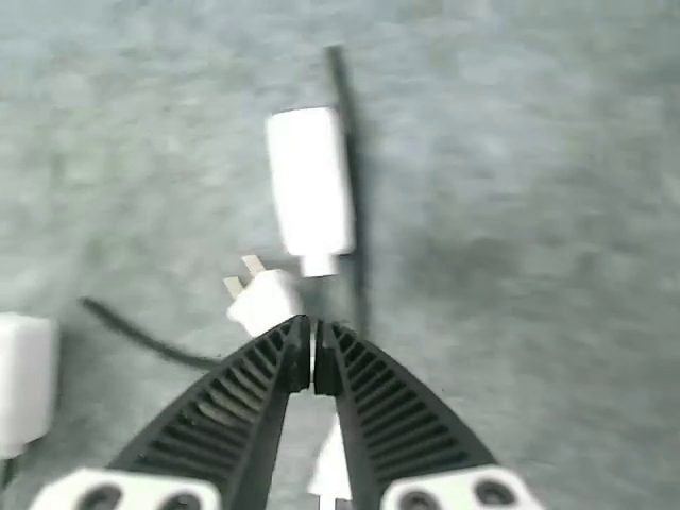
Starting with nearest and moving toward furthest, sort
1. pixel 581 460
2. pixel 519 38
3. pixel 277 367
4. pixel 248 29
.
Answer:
1. pixel 277 367
2. pixel 581 460
3. pixel 519 38
4. pixel 248 29

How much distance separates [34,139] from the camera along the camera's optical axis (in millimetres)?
219

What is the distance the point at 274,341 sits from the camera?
0.387 feet

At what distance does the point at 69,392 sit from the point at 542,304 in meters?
0.19

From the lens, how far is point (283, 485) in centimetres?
17.7

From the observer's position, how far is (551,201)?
171 millimetres

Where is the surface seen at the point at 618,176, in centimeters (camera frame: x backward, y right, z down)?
(-16.7, 9.3, -2.7)

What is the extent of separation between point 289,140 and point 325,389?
8.4 centimetres

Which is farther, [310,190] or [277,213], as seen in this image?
[277,213]

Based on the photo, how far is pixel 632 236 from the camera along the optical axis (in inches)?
6.44

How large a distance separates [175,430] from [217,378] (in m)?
0.01

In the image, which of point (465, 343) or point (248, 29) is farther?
point (248, 29)

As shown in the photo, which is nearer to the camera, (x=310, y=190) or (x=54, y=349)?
(x=310, y=190)

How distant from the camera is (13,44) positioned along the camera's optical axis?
0.753ft

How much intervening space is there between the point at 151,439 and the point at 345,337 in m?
0.05

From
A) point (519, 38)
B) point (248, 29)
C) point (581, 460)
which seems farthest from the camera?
point (248, 29)

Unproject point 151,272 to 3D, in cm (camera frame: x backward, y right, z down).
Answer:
(-19.9, -8.2, 0.7)

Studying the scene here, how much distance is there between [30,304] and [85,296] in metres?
0.03

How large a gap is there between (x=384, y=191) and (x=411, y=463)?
11.8 cm

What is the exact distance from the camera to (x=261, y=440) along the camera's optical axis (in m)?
0.09

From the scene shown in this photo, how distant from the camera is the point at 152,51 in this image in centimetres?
21.2

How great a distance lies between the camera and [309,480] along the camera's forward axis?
0.17m

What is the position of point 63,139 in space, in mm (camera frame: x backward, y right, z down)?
(-216, -129, -52)
